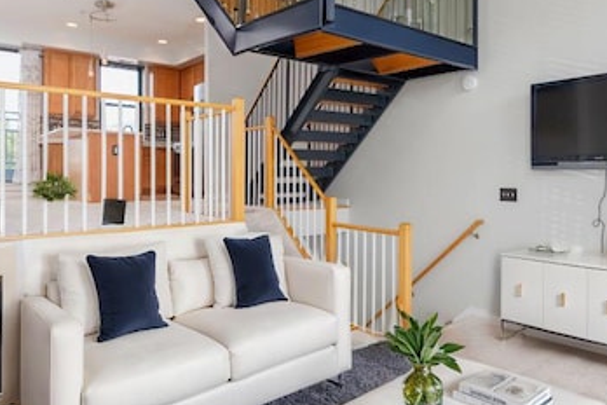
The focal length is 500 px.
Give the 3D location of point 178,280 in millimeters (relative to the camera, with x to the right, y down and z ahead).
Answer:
(-704, 437, 2896)

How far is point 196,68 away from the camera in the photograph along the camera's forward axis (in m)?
8.94

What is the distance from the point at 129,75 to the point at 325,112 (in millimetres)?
5279

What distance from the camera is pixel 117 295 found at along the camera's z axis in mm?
2467

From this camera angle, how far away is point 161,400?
2144mm

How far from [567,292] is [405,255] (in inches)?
43.5

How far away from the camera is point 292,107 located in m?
5.54

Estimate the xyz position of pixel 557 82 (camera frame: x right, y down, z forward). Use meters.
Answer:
(1.93, -0.91, 3.64)

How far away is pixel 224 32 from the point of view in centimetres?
446

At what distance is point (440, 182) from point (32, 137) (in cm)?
630

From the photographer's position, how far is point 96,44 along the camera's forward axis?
805cm

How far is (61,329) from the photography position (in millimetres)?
1955

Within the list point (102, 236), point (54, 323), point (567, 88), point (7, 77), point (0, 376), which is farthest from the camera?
point (7, 77)

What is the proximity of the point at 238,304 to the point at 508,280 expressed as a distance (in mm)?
2059

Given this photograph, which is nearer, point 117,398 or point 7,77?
point 117,398

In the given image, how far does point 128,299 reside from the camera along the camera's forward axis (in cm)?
248

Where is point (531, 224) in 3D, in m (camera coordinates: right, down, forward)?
(1.85, 0.17, 3.94)

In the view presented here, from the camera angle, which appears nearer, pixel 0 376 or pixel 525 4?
pixel 0 376

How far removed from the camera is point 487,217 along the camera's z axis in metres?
4.26

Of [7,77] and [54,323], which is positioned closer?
[54,323]

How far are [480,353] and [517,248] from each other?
996 millimetres

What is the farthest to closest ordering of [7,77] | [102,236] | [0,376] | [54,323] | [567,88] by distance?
[7,77] → [567,88] → [102,236] → [0,376] → [54,323]

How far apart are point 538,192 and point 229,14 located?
3.06 metres
